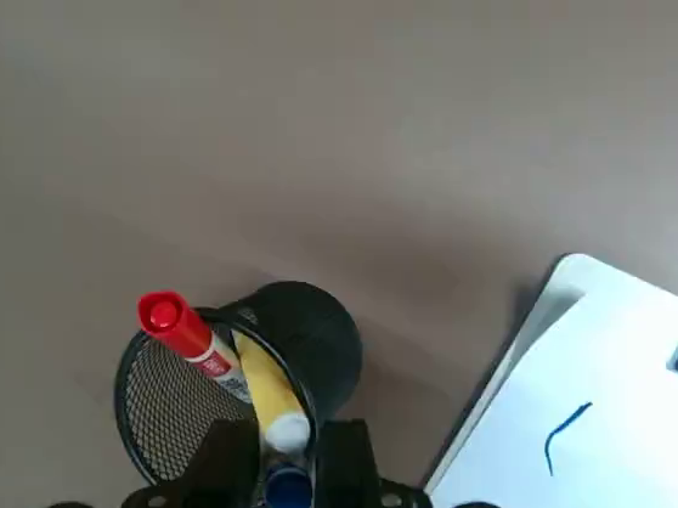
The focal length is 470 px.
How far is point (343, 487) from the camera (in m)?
0.11
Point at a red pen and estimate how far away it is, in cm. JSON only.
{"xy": [165, 315], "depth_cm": 14.7}
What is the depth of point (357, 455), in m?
0.12
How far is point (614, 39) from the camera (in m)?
0.20
